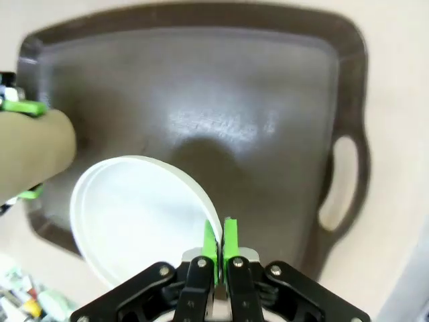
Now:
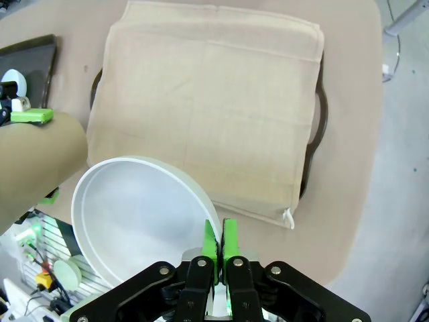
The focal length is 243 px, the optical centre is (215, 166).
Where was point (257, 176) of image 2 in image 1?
hidden
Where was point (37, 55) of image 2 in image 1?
out of view
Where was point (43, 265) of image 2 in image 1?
[31, 293]
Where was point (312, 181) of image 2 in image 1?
[326, 271]
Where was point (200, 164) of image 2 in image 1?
hidden
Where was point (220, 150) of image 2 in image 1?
hidden
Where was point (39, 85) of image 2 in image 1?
out of view
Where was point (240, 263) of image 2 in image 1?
on the gripper
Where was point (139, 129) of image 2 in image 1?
[67, 189]
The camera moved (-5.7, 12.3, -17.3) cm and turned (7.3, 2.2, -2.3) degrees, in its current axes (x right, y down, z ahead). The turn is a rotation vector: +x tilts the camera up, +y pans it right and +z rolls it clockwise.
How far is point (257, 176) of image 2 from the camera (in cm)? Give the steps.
Match in image 1: hidden, so can't triangulate
Depth by eye ≈ 39.0 cm
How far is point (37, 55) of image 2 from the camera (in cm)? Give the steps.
Match in image 1: out of view, so can't triangulate
Depth by eye ≈ 46.2 cm
